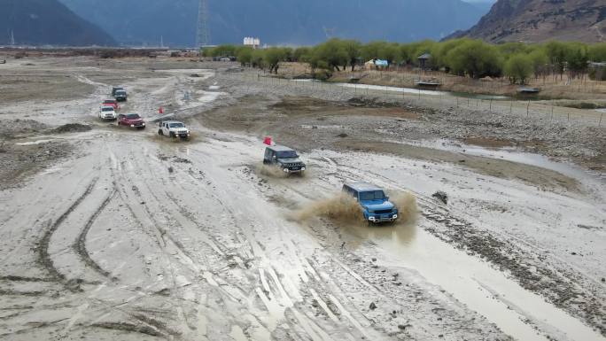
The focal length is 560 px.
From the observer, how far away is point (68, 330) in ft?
47.8

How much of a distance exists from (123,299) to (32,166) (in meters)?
21.5

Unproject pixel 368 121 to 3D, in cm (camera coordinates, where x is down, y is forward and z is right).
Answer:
(-487, 5600, 650)

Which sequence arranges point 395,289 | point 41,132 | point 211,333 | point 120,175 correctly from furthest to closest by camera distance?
1. point 41,132
2. point 120,175
3. point 395,289
4. point 211,333

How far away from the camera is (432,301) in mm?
16953

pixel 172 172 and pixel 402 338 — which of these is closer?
pixel 402 338

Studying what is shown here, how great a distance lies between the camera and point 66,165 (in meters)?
34.9

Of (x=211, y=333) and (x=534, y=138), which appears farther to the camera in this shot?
(x=534, y=138)

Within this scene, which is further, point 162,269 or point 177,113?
point 177,113

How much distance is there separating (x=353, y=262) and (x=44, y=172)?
21447mm

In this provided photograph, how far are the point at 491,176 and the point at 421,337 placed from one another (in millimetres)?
21238

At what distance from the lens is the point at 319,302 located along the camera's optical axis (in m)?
16.5

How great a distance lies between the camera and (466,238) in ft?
74.4

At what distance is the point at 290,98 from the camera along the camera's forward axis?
261 feet

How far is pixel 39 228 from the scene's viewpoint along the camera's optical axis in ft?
74.8

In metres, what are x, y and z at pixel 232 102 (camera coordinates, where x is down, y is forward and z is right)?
(-8.99, 73.94, -9.29)

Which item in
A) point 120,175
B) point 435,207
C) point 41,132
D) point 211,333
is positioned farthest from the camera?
point 41,132

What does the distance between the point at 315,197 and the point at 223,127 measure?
2669 cm

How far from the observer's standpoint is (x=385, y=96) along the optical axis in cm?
7788

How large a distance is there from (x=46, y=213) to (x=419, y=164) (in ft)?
75.4

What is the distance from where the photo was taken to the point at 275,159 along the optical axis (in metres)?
33.2

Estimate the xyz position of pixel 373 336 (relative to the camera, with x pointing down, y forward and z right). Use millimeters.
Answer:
(4337, 14680, 1844)

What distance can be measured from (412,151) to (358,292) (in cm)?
2553
